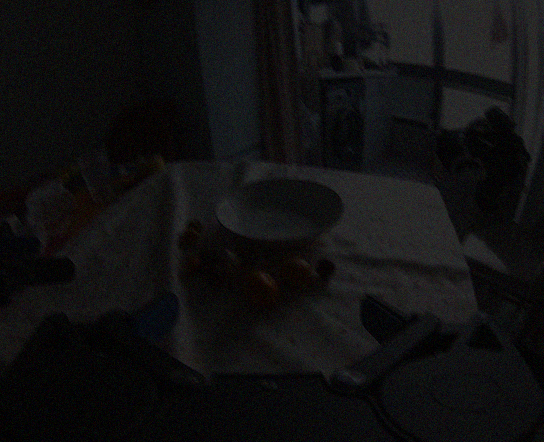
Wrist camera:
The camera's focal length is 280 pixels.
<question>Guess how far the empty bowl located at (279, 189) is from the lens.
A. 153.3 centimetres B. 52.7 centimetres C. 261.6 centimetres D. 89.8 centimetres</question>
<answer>B. 52.7 centimetres</answer>
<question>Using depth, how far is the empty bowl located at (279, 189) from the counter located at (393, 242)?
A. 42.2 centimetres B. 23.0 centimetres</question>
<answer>B. 23.0 centimetres</answer>
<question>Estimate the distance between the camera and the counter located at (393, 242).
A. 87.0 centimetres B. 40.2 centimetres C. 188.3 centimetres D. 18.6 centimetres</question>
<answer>B. 40.2 centimetres</answer>
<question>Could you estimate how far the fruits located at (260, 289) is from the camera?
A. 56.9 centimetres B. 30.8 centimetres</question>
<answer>B. 30.8 centimetres</answer>
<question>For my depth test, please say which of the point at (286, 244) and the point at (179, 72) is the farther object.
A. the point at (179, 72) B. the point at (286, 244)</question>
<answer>A. the point at (179, 72)</answer>
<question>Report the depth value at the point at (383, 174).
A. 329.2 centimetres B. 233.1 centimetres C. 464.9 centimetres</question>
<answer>B. 233.1 centimetres</answer>
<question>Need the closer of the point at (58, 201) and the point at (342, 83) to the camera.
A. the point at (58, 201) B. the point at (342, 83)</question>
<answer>A. the point at (58, 201)</answer>
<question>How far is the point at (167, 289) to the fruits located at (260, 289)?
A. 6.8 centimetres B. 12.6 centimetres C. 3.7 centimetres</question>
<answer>B. 12.6 centimetres</answer>
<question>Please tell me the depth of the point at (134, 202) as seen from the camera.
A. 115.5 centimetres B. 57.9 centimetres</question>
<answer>B. 57.9 centimetres</answer>
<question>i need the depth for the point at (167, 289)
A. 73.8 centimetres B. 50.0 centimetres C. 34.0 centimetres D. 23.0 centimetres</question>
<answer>C. 34.0 centimetres</answer>
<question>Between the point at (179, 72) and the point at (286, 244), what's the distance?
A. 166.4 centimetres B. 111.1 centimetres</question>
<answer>B. 111.1 centimetres</answer>
